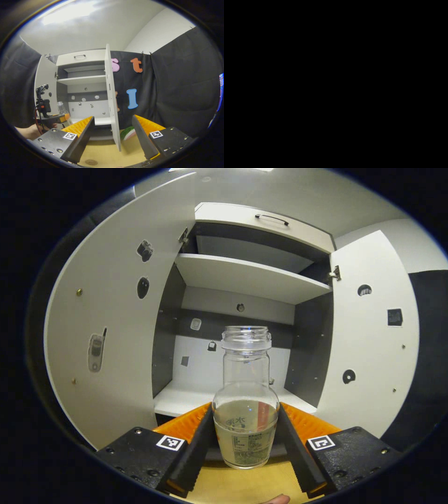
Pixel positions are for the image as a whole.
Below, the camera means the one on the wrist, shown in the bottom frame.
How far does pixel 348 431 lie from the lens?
49 mm

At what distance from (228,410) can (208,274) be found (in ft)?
1.48

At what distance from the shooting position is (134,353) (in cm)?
22.8

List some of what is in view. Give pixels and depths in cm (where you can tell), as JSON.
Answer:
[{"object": "bottle", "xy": [245, 388], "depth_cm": 10.9}, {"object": "cabinet", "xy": [247, 278], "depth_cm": 43.3}, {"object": "table", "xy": [238, 486]}]

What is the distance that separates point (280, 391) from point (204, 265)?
0.60 metres

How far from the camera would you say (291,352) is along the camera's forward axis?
23.08 inches

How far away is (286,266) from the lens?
54.8 cm

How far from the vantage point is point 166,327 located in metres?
0.44

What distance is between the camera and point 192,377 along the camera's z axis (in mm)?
571

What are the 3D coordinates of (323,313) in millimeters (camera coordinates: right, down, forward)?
(317, -88, 397)

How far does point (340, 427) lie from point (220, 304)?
61.8cm

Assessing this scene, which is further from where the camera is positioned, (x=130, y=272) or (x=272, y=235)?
(x=272, y=235)

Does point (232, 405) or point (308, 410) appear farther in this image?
point (308, 410)

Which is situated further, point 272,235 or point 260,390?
point 272,235

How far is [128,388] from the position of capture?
8.00 inches

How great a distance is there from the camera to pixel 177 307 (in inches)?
20.92

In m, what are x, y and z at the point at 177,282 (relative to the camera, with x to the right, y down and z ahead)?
(-0.157, -0.194, 0.441)

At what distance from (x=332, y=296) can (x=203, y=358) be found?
52.0 cm
